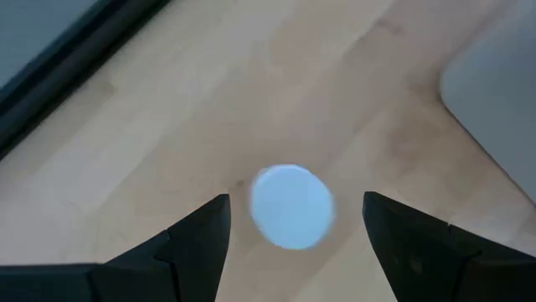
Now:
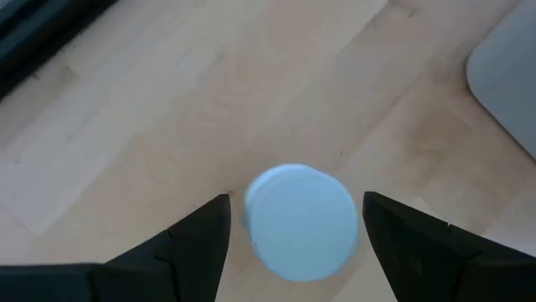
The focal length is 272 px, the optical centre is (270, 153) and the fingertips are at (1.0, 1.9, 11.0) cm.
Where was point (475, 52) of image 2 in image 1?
[449, 68]
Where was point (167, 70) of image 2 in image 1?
[190, 82]
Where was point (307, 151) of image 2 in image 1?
[303, 151]
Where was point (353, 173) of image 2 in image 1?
[342, 169]
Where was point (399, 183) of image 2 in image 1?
[381, 178]
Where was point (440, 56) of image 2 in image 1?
[419, 70]
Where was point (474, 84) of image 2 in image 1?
[444, 96]
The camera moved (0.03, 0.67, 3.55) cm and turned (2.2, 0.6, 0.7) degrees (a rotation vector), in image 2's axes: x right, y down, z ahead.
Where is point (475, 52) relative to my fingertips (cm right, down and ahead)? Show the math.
In image 1: (449, 68)
Lens distortion: small
With the camera's turn undone = (449, 68) rotated by (-2.2, -0.6, -0.7) degrees = (442, 78)
Disparity in x = 442 - 475 = -33 px
Pixels from centre = 442 - 270 = 172 px
Depth = (focal length * move right - pixels from centre * move ahead) / disparity = (272 * 0.03 - 172 * 3.55) / (-33) = (8.16 - 610.6) / (-33) = -602.44 / (-33) = 18.3 cm
Right of the camera ≈ 14.0 cm
Down from the camera ≈ -6.9 cm
From the fingertips = (right, down, depth) - fingertips = (14.0, -6.9, 18.3) - (1.0, 1.9, 11.0) = (13.0, -8.8, 7.3) cm
Between the fingers? no
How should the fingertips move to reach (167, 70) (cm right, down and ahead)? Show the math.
In image 1: (190, 82)
Lens distortion: small
With the camera's turn undone = (190, 82) rotated by (-2.2, -0.6, -0.7) degrees = (187, 94)
Disparity in y = 94 - 70 = 24 px
Pixels from centre = 94 - 153 = -59 px
Depth = (focal length * move down - pixels from centre * move ahead) / disparity = (272 * 0.67 - (-59) * 3.55) / 24 = (182.24 - (-209.45)) / 24 = 391.69 / 24 = 16.3 cm
Right of the camera = (x - centre x) * depth / focal length = (167 - 270) * 16.3 / 272 = -6.2 cm
Down from the camera = (y - centre y) * depth / focal length = (70 - 153) * 16.3 / 272 = -5.0 cm
From the fingertips = (right, down, depth) - fingertips = (-6.2, -5.0, 16.3) - (1.0, 1.9, 11.0) = (-7.2, -6.9, 5.3) cm
Between the fingers? no
